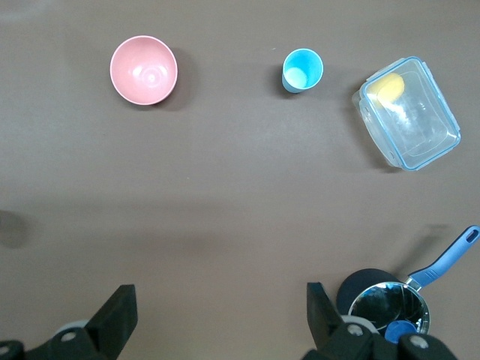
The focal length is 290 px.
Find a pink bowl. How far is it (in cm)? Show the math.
Pixel: (144, 70)
Endpoints: (144, 35), (144, 104)
Size in pixels = 104 − 35 = 69 px
Actual size ≈ 13.4 cm
Distance = focal length × actual size ÷ size in pixels = 290 × 13.4 ÷ 69 = 56.3 cm
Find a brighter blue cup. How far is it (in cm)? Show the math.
Pixel: (302, 73)
Endpoints: (302, 49), (302, 91)
Size in pixels = 91 − 49 = 42 px
Actual size ≈ 8.6 cm
Distance = focal length × actual size ÷ size in pixels = 290 × 8.6 ÷ 42 = 59.4 cm
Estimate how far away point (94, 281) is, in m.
0.664
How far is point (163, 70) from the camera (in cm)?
60.4
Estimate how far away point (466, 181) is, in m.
0.648
